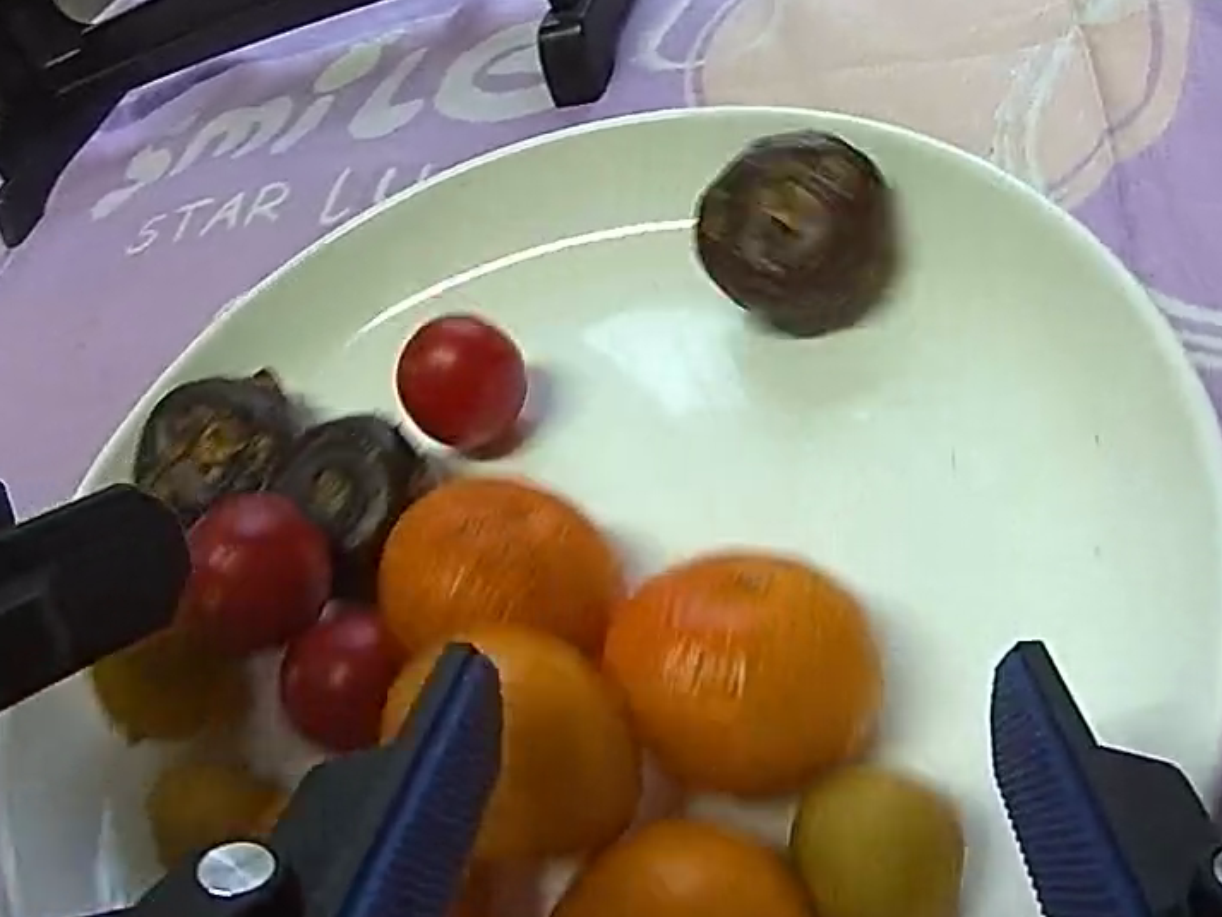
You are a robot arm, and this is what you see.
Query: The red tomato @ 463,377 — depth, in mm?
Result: 224
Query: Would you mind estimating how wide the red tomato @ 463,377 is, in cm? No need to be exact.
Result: 3
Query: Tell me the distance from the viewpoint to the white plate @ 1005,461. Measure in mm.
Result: 197
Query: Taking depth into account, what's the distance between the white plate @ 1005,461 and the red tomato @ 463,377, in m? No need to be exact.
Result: 0.12
